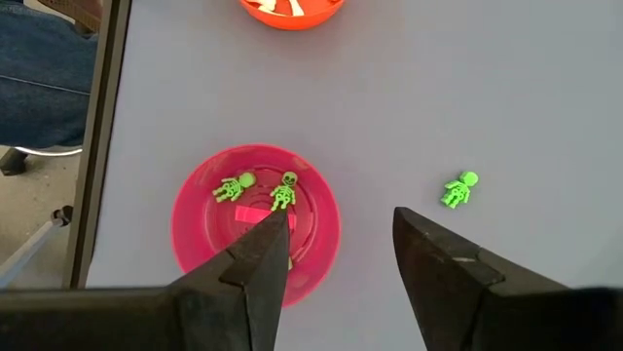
**Should someone push the tiny green skeleton trinket seen at (235, 185) leftward, as the camera sees it, to bring it within the gripper's reach?**
no

**Which way should I slide the crop box to centre the pink bowl seen at (210, 223), left or right?**
left

**Say the pink bowl seen at (210, 223) is blown rightward. Does it drift toward the edge or the middle of the image?**
the middle

**For 'the gripper does not have the tiny green skeleton trinket seen at (235, 185) on its ___ side' to be accurate in the camera view, which word goes in the blank, left or right?**
right

